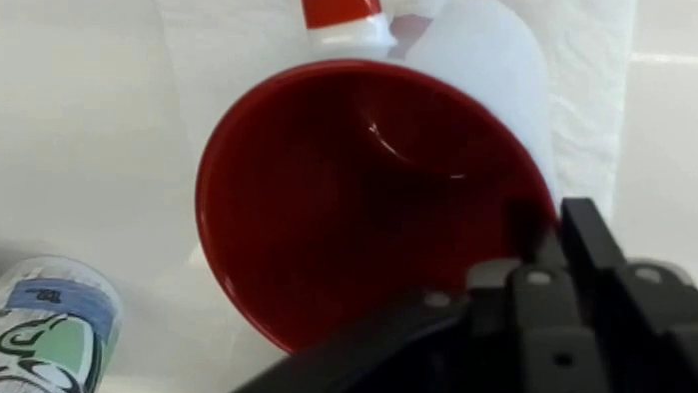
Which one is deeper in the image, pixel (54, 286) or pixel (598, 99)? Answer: Pixel (54, 286)
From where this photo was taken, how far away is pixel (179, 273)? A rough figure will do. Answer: 373 millimetres
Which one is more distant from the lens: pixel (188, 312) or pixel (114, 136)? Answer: Pixel (188, 312)
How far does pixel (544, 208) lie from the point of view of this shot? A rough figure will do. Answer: 152 millimetres
